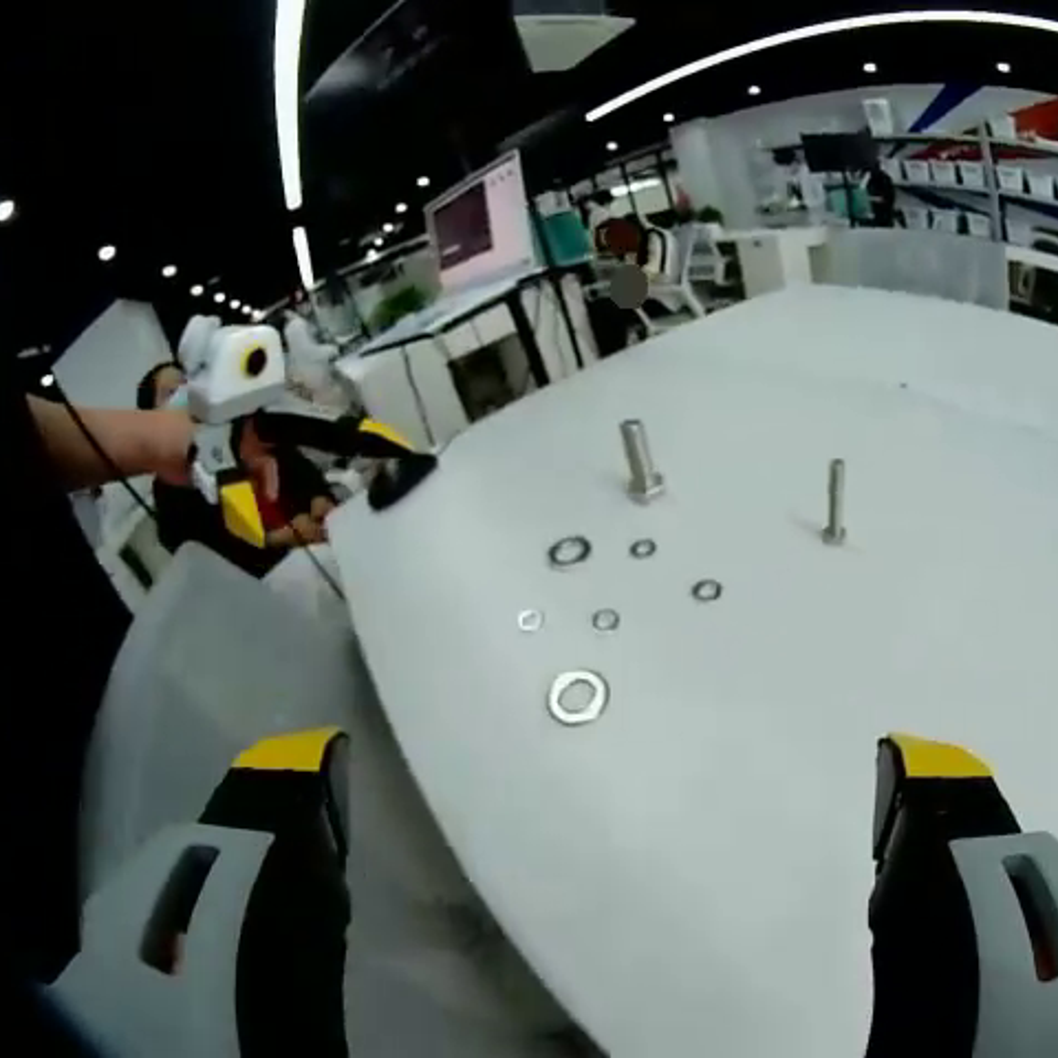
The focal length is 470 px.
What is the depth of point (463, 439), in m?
0.618
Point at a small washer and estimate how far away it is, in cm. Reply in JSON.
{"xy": [571, 717], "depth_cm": 23.5}
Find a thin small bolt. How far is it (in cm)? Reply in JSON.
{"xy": [646, 483], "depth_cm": 36.2}
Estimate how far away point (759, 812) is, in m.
0.167
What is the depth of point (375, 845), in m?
0.191
